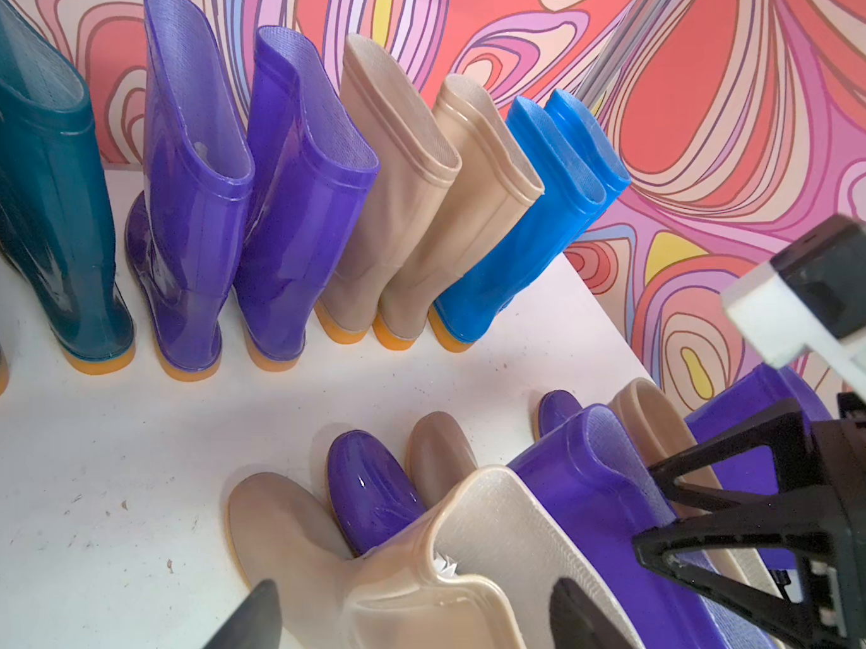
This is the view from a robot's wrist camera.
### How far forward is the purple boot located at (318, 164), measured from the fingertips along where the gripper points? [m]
0.239 m

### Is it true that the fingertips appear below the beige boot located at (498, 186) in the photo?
Yes

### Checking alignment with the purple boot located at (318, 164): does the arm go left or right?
Left

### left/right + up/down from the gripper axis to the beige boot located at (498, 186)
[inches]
Right by 3.0 in, then up by 2.0 in

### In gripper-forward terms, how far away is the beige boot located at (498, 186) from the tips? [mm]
351 mm

